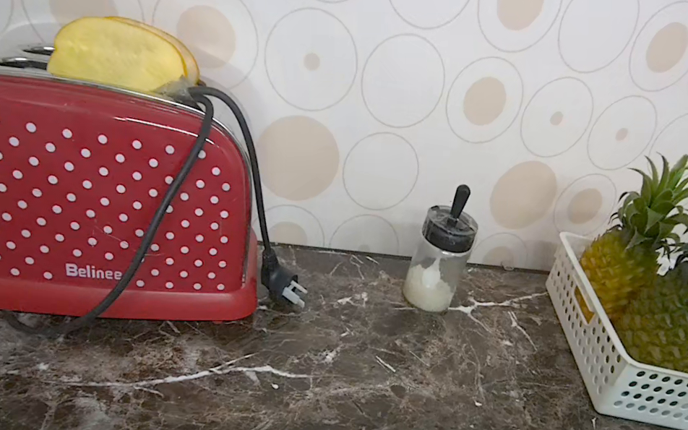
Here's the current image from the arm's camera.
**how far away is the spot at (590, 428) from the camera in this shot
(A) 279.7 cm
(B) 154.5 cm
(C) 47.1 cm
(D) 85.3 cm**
C

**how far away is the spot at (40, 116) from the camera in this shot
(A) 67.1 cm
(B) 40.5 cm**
B

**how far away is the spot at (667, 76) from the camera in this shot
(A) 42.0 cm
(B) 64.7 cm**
B

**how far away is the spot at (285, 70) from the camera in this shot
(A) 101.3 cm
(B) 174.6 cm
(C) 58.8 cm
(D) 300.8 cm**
C

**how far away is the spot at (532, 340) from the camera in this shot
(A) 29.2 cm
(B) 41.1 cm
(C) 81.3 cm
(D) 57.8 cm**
D

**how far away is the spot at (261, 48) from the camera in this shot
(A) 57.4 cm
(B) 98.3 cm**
A

